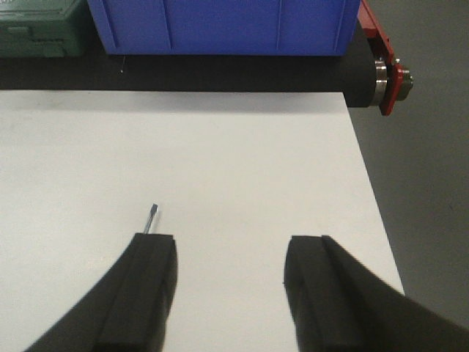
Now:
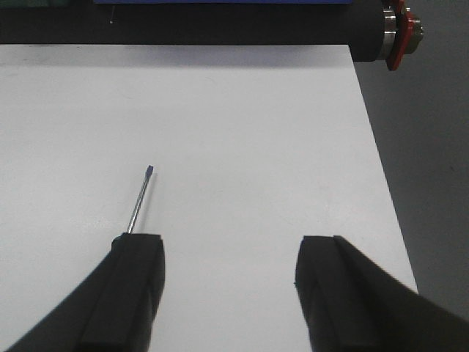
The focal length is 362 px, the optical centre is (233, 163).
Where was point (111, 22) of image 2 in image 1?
[121, 71]
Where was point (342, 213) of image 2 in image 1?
hidden
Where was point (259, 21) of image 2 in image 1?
[259, 71]
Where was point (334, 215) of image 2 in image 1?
hidden
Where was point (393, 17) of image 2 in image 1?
[384, 67]
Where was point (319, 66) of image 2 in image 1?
[315, 111]
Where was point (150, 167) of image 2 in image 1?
[154, 206]
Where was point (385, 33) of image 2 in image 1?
[376, 82]
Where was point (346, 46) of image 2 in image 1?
[341, 93]
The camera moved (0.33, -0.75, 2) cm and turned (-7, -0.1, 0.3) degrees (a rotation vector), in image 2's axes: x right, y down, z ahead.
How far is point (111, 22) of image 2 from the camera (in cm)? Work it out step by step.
Match in image 1: (121, 71)
Lens distortion: small
With the camera's turn undone = (121, 71) rotated by (7, 0.1, -0.3) degrees = (117, 23)
Shift in x = 117 - 111 = 6 px, too small to triangulate
Depth: about 62.3 cm
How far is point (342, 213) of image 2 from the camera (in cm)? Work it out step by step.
Match in image 1: hidden, so can't triangulate
Depth: about 41.0 cm
